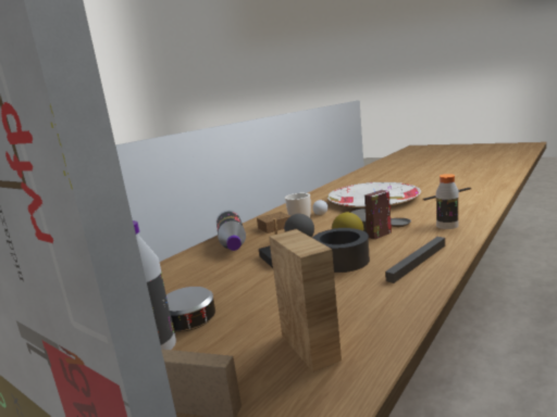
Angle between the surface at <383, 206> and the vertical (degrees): 0
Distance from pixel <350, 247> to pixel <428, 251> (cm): 14.6
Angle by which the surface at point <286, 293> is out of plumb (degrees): 0
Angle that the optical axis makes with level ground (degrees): 15
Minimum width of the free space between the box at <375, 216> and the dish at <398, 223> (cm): 2.6
